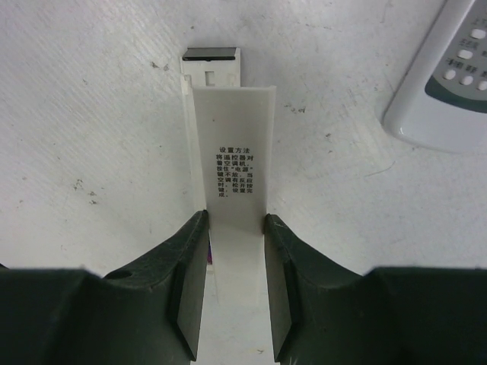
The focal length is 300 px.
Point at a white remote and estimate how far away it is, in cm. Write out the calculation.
Pixel: (437, 110)
Endpoints: (434, 23), (434, 148)
Size in pixels = 148 - 23 = 125 px
Real size ≈ 6.4 cm
Depth = focal length × real size / size in pixels = 300 × 6.4 / 125 = 15.4 cm
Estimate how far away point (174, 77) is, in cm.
16.2
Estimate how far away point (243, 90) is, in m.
0.104
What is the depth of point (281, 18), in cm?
14.7
